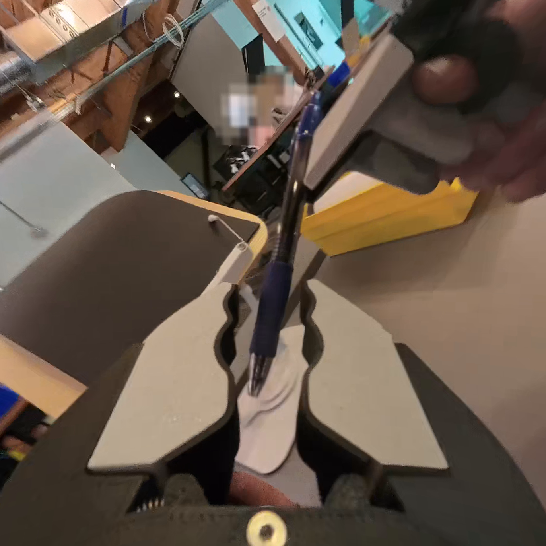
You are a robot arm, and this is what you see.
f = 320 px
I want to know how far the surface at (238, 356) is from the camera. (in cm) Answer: 62.5
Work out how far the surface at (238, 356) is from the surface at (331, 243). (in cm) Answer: 28.3
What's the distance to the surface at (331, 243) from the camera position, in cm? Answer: 59.9
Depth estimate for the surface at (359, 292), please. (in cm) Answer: 47.5
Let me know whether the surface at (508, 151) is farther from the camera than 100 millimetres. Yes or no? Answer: yes
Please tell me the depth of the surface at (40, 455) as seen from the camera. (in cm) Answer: 5.9
